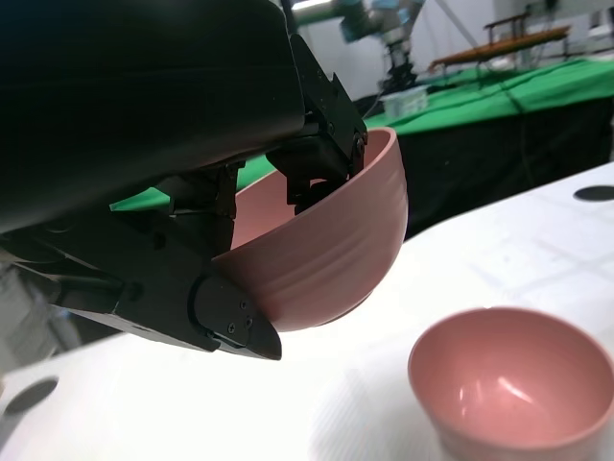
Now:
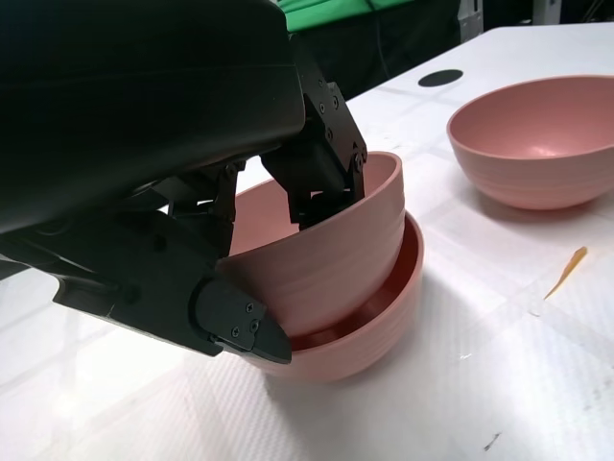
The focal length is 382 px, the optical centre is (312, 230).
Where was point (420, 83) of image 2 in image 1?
[576, 195]
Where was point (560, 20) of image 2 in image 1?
out of view
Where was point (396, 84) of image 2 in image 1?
[549, 193]
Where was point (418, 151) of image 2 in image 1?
[580, 269]
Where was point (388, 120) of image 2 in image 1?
[542, 230]
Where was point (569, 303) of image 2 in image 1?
out of view
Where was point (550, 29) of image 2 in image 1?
out of view
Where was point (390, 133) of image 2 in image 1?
[547, 245]
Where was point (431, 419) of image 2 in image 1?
out of view
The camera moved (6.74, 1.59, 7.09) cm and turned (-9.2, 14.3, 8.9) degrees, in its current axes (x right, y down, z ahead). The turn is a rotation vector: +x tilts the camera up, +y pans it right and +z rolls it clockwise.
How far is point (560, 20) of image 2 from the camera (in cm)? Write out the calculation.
Match in image 1: out of view, so can't triangulate
Depth ≈ 114.7 cm
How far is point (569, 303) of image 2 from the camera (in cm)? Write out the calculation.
Match in image 1: out of view, so can't triangulate
Depth ≈ 20.1 cm
